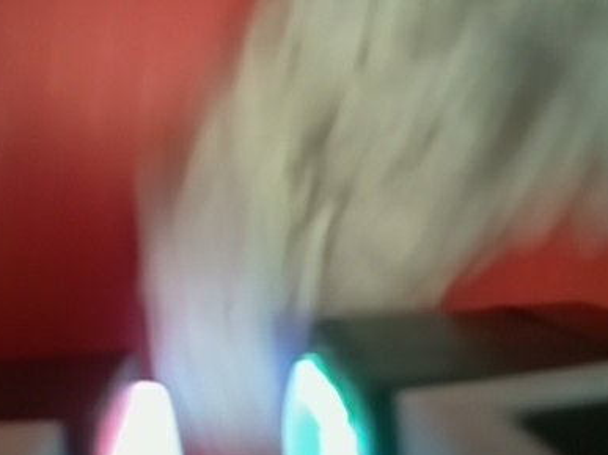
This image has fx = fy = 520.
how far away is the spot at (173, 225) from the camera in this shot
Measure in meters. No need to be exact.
0.08 m.
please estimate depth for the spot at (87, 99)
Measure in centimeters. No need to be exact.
7 cm.
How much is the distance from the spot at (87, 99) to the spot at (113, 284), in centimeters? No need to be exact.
3 cm.
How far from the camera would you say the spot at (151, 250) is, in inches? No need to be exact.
3 in.
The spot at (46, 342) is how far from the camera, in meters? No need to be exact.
0.08 m.
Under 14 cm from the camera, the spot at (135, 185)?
Yep.
